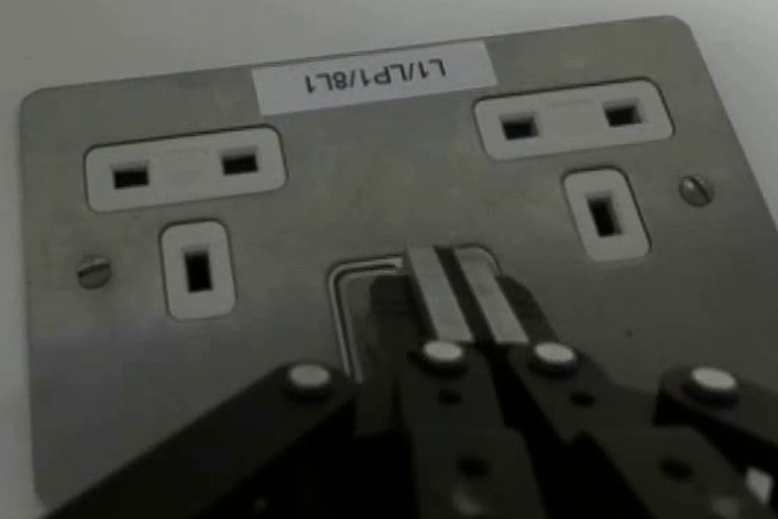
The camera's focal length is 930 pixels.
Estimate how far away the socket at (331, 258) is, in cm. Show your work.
Actual size ≈ 14.7 cm
Endpoints: (25, 300), (763, 199)
Apparent size = √((763 - 25)² + (300 - 199)²) = 745 px
Distance = focal length · actual size / apparent size = 930 · 14.7 / 745 = 18.4 cm
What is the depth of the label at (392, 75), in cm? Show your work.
Actual size ≈ 5.1 cm
Endpoints: (256, 92), (491, 63)
Apparent size = √((491 - 256)² + (92 - 63)²) = 237 px
Distance = focal length · actual size / apparent size = 930 · 5.1 / 237 = 20.0 cm
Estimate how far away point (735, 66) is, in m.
0.202
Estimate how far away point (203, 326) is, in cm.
17.5
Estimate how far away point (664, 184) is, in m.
0.189
